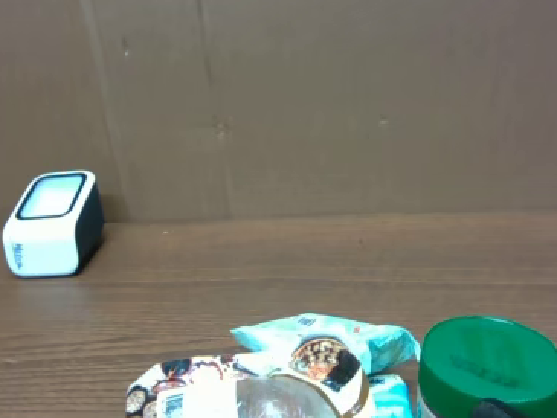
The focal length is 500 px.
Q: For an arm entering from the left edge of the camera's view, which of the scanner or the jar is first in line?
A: the scanner
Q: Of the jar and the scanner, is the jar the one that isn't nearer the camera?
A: no
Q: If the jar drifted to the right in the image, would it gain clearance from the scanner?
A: yes
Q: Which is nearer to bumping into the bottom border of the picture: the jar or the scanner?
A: the jar
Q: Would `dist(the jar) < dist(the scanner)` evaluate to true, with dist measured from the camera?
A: yes
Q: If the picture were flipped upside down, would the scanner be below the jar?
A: yes
